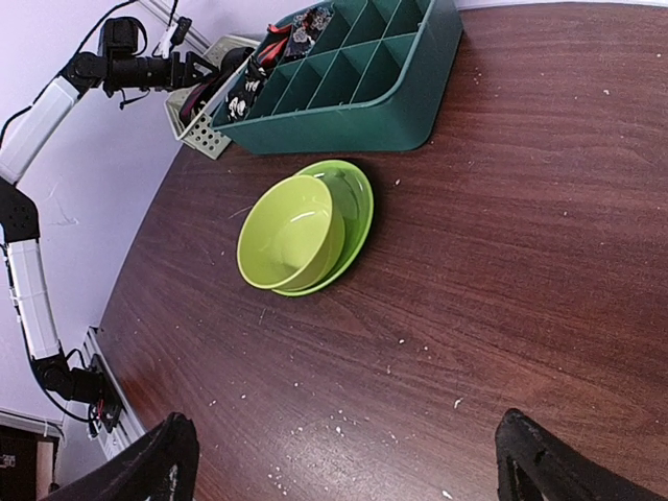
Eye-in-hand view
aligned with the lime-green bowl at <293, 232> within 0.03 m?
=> no
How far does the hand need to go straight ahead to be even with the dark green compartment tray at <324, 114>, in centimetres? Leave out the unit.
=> 27.5
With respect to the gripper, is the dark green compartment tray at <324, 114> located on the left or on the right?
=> left
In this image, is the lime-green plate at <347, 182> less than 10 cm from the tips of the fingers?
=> no
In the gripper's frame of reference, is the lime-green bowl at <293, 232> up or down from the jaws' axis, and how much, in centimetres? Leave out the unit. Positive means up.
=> -4.3
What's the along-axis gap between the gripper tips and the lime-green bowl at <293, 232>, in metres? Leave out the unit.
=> 0.276
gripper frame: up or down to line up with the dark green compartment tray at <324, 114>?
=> up
